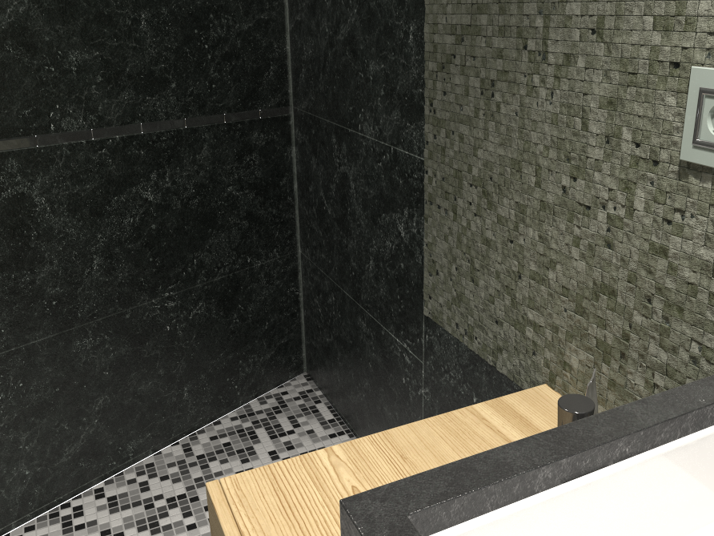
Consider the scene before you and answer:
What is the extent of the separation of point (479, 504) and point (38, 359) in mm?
1824

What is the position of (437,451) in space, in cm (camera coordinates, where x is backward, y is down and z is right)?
(-115, 30, 13)

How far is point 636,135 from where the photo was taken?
1006mm

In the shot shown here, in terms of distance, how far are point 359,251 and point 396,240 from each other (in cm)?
29

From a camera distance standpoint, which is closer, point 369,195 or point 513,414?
point 513,414

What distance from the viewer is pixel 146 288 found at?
231cm

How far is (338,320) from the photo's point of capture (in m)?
2.47

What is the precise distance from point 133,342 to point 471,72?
1434 millimetres

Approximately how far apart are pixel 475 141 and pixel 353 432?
1.38 metres

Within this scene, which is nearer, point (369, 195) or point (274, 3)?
point (369, 195)

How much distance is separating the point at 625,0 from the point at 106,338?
180 centimetres

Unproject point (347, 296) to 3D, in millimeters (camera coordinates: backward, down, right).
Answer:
(-2348, 92, -27)

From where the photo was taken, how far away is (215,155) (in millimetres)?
2396

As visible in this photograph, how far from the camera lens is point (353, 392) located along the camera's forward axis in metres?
2.44

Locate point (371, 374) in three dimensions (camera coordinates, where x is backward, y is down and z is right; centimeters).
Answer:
(-225, 34, 5)

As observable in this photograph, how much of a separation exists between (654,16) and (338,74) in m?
1.30

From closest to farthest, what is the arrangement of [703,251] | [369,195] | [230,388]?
[703,251] < [369,195] < [230,388]

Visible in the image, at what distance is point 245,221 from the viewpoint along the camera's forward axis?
8.37ft

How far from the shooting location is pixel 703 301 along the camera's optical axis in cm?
93

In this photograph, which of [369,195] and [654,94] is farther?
[369,195]

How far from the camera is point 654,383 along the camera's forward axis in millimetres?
1055

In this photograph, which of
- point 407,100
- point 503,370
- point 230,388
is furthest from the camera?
point 230,388

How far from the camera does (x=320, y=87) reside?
229cm
